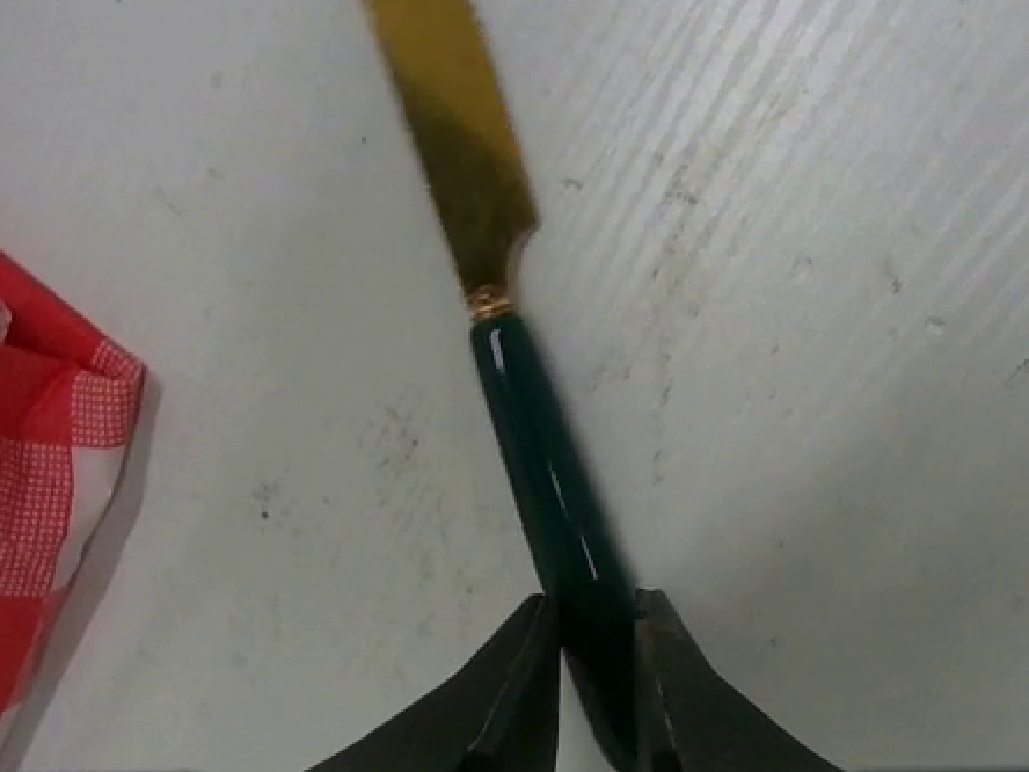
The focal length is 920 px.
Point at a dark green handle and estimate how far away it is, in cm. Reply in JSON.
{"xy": [582, 571], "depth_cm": 15.2}
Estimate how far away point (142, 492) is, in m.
0.175
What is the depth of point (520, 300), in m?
0.150
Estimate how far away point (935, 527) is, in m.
0.143
